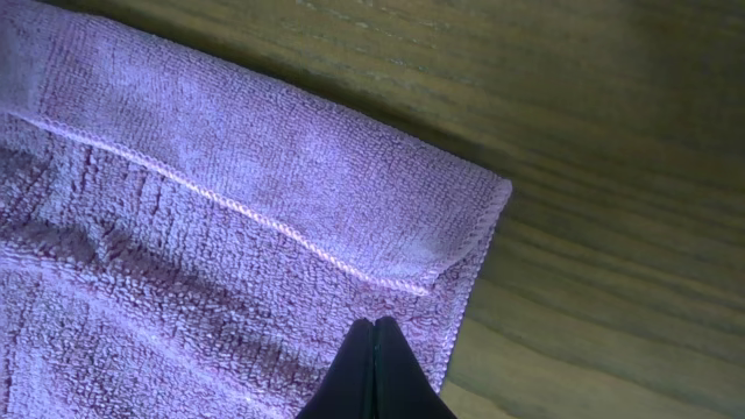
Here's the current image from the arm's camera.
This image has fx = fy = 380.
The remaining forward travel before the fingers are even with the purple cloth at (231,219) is 5.8 cm.
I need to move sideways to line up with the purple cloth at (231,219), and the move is 5.3 cm to the left.
